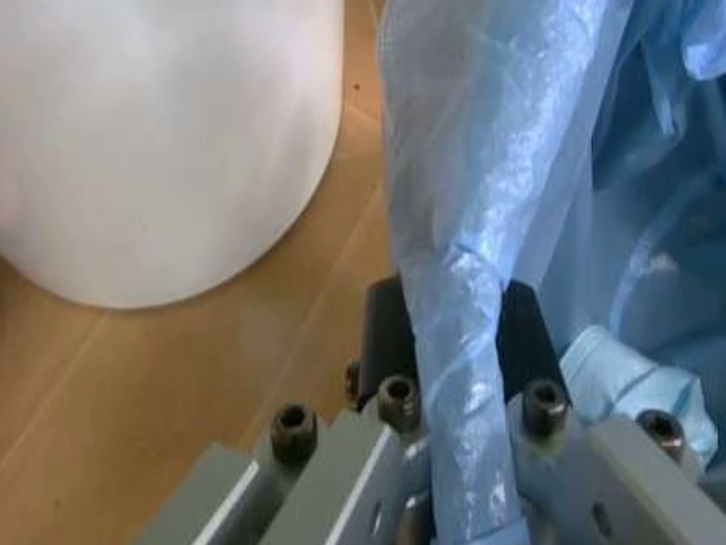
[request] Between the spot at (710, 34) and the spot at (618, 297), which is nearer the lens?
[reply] spot at (710, 34)
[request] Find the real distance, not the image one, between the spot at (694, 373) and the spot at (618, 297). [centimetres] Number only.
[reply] 4.3
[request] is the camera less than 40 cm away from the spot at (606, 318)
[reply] Yes
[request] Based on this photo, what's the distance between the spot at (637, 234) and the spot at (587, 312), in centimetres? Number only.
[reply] 3.5
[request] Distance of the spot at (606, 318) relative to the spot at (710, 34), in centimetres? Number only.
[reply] 12.1
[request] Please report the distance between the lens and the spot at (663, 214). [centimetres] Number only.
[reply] 22.1
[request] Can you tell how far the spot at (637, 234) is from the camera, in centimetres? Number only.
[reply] 22.9
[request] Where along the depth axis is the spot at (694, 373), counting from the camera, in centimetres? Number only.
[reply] 23.4
